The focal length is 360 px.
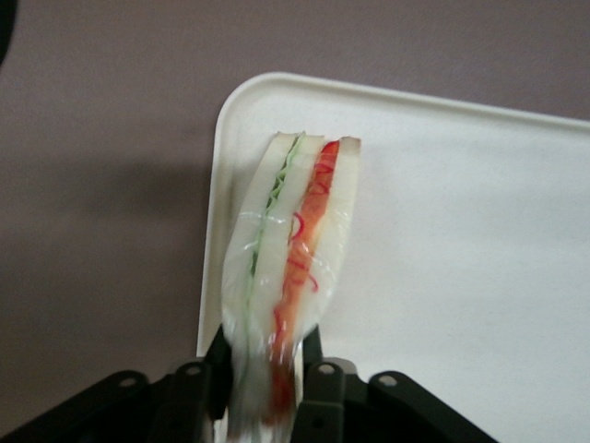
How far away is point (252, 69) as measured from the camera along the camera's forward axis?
0.201m

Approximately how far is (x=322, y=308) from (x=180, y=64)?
15.6 cm

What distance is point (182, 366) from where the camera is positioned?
0.386ft

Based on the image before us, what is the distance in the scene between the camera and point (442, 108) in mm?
211

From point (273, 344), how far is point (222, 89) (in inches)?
5.78

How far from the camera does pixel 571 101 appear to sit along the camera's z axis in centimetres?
21.5

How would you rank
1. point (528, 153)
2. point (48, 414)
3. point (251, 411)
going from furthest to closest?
point (528, 153) > point (251, 411) > point (48, 414)

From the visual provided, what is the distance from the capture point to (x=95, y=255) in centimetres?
22.0

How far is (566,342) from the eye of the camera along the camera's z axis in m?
0.248

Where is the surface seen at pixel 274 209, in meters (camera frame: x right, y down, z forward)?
(-0.010, -0.007, 0.156)

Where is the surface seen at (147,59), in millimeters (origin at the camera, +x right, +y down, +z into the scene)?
(-83, -92, 197)

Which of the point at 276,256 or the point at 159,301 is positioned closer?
the point at 276,256

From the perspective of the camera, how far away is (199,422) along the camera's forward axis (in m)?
0.087

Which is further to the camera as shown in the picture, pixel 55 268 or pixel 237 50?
pixel 55 268

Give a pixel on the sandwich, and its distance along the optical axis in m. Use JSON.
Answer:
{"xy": [293, 249], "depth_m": 0.143}

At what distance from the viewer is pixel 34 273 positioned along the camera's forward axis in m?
0.221

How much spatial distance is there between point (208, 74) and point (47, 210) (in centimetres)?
12.6

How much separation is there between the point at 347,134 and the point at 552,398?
0.240 metres
